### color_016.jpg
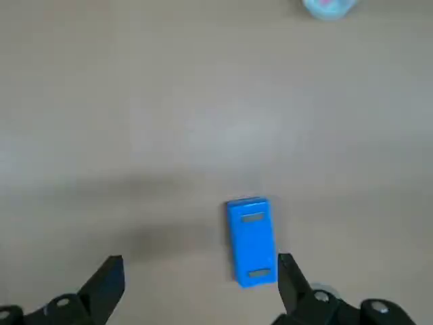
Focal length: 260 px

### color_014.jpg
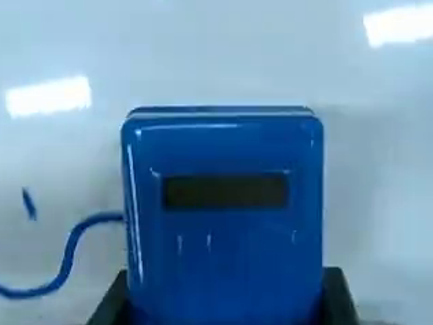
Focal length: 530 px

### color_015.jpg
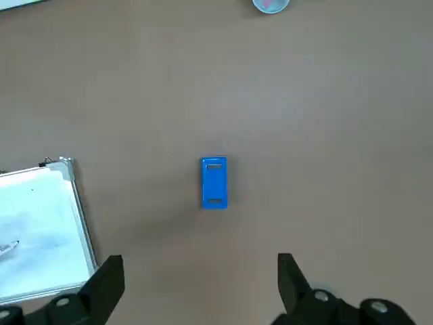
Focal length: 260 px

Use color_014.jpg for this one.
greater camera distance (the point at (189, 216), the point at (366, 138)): the point at (366, 138)
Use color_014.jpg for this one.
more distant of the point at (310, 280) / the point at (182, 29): the point at (182, 29)
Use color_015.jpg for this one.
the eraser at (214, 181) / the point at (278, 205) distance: 15.5 cm
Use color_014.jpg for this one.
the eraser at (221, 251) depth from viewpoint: 13.3 cm
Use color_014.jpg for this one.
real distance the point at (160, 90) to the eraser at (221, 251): 6.4 cm
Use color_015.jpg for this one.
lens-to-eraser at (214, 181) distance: 54.1 cm
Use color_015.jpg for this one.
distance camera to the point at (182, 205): 58.2 cm
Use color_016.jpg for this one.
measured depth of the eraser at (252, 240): 33.9 cm
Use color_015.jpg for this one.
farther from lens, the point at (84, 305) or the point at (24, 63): the point at (24, 63)
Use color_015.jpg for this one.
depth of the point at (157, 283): 60.3 cm
